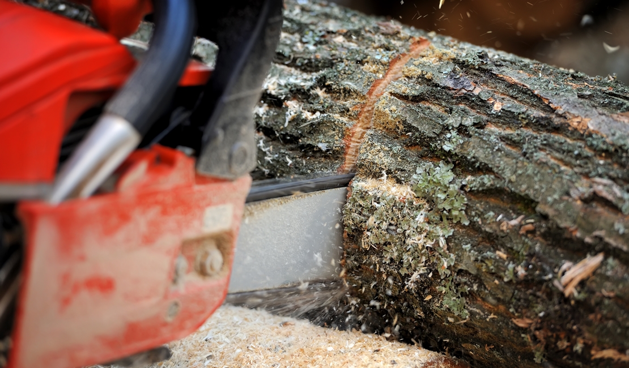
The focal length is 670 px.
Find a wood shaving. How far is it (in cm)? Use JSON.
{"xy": [579, 272], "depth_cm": 53.5}
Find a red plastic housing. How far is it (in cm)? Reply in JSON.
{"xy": [124, 264], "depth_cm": 45.0}
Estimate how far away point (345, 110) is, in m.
0.70
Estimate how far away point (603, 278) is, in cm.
52.6
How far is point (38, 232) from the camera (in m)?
0.41
